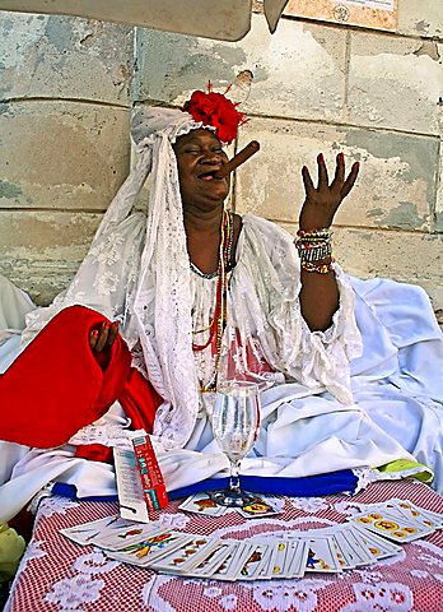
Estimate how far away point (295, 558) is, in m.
1.56
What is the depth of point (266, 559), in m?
1.53
